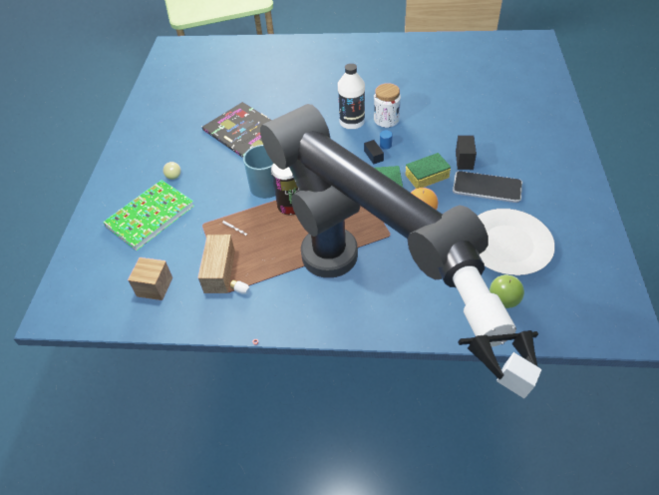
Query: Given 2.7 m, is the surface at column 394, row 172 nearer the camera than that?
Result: yes
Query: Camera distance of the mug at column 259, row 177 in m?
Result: The range from the camera to the mug at column 259, row 177 is 1.30 m.
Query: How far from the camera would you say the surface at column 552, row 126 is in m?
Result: The distance from the camera to the surface at column 552, row 126 is 1.47 m.
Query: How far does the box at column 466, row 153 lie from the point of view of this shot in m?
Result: The camera sees the box at column 466, row 153 at a depth of 1.34 m.
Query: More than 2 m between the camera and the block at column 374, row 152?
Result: no
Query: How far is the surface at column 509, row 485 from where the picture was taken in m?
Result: The depth of the surface at column 509, row 485 is 1.59 m.
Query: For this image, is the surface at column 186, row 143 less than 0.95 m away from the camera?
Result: no
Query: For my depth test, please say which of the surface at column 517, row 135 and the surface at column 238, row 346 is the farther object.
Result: Of the surface at column 517, row 135 and the surface at column 238, row 346, the one sitting further away is the surface at column 517, row 135.
